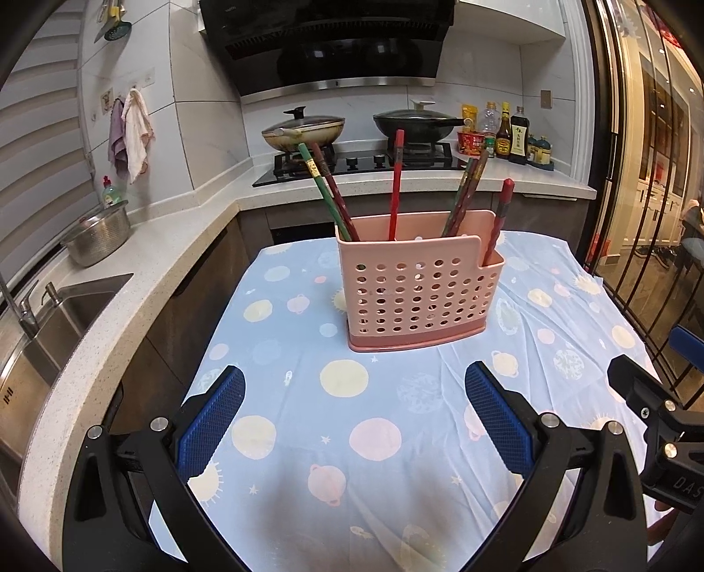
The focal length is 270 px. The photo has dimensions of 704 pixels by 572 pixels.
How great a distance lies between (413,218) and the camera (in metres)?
0.289

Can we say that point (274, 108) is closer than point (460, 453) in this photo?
No

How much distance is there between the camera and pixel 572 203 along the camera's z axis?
74.4 cm

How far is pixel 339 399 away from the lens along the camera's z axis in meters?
0.268

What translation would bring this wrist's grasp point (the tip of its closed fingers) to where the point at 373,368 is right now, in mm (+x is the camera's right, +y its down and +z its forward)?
(24, 59, 168)

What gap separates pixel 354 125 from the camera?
111.1cm

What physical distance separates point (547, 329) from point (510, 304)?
71 millimetres

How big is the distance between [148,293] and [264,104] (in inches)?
43.02

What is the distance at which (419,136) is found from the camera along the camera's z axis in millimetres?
844

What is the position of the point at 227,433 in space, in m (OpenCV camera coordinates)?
(-0.132, 0.156, 0.233)

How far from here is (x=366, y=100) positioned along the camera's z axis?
3.407 ft

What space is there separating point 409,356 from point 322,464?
0.523ft

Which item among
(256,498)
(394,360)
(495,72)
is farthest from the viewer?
(495,72)

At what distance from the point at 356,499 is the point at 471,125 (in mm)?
1421

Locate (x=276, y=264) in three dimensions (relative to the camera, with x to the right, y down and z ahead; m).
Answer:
(-0.143, -0.041, 0.497)

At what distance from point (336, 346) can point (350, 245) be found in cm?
14.5

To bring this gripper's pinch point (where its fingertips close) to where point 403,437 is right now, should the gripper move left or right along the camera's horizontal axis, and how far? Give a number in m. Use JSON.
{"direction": "right", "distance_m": 0.048}

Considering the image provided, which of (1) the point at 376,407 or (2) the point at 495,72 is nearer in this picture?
(1) the point at 376,407

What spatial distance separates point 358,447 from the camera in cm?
22.2

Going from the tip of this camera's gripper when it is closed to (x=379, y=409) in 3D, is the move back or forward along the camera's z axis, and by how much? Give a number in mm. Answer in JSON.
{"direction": "forward", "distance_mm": 124}

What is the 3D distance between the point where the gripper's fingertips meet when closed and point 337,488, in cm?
15.6

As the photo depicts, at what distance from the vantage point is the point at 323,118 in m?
0.859

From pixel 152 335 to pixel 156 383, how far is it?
0.083 m

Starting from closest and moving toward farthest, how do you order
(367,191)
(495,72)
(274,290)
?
(274,290) < (367,191) < (495,72)

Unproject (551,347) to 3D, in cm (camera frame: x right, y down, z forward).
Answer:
(26.5, 8.2, 28.3)

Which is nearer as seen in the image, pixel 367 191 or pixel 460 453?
pixel 460 453

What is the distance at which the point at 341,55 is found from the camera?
0.812 meters
